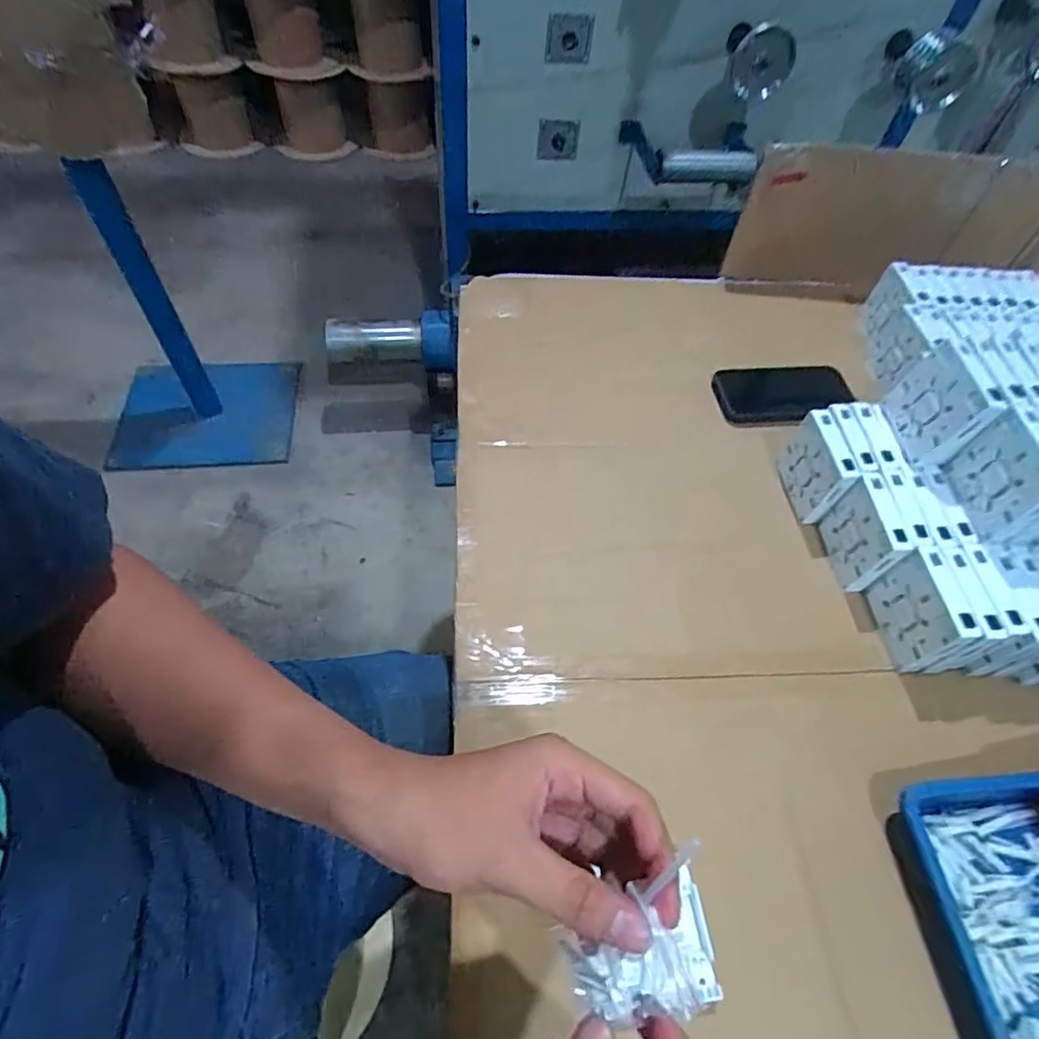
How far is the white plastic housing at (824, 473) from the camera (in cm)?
61.4
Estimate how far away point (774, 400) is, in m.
0.716
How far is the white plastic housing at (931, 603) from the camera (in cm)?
52.3
